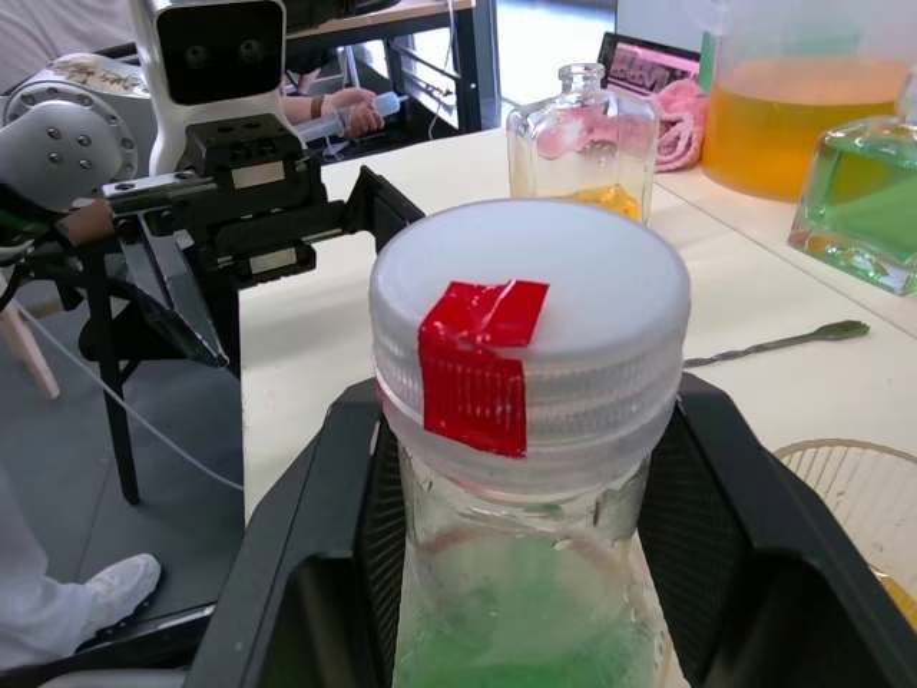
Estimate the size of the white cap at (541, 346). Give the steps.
True span ≈ 3.4 cm
Endpoints: (374, 346), (681, 346)
Span in the image = 681 − 374 = 307 px
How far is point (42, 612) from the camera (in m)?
0.891
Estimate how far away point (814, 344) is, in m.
0.338
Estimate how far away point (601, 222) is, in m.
0.074
